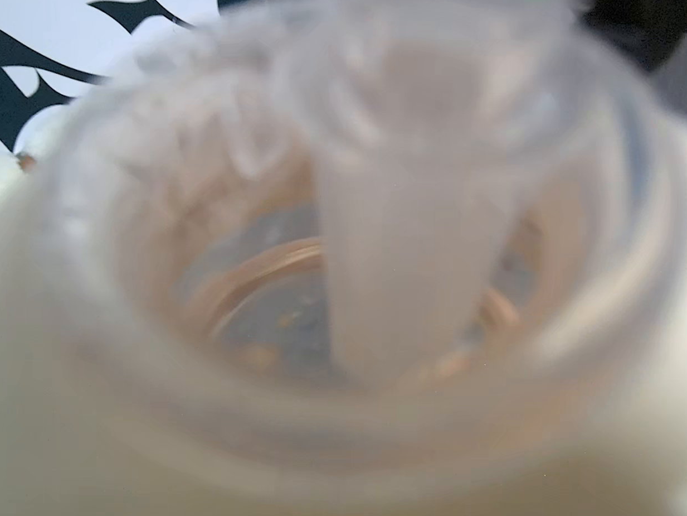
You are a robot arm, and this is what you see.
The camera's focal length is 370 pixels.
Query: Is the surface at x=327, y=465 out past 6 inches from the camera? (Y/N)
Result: Y
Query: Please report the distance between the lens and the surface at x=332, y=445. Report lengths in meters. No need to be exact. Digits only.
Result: 0.22
